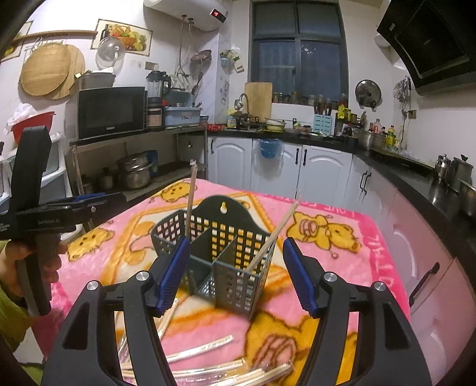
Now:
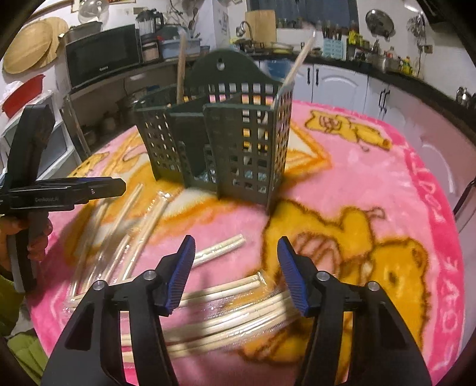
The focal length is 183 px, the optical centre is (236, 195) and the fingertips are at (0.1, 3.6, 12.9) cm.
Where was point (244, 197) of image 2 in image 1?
[234, 309]
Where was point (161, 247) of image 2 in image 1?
[175, 338]
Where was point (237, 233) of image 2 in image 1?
[228, 334]
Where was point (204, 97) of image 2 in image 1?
[208, 230]
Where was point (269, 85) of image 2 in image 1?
[259, 235]
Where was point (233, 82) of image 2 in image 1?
[232, 226]
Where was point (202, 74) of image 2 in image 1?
[207, 209]
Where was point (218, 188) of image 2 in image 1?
[216, 302]
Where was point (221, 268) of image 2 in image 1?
[218, 355]
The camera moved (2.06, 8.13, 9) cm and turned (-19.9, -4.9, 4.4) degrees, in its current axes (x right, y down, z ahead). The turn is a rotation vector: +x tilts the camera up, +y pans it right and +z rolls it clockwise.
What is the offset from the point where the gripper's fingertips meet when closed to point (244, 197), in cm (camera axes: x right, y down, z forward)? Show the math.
Match in image 1: (234, 309)
Lens distortion: too large to triangulate
Depth by eye ≈ 19.9 cm
Right of the camera = (x - centre x) · depth / focal length = (244 - 236) · 19.9 / 183 = 0.9 cm
Down from the camera = (y - centre y) · depth / focal length = (197 - 195) · 19.9 / 183 = 0.2 cm
From the fingertips = (right, down, depth) - fingertips = (0.9, 0.2, 19.9) - (0.1, 3.6, 12.9) = (0.8, -3.4, 7.0) cm
Between the fingers? no
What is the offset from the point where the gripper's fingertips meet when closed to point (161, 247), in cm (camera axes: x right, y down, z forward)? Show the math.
Match in image 1: (175, 338)
Lens distortion: too large to triangulate
Depth by eye ≈ 16.6 cm
Right of the camera ≈ -7.5 cm
Down from the camera ≈ 5.2 cm
From the fingertips = (right, down, depth) - fingertips = (-7.5, 5.2, 16.6) - (0.1, 3.6, 12.9) = (-7.6, 1.6, 3.7) cm
Between the fingers? no
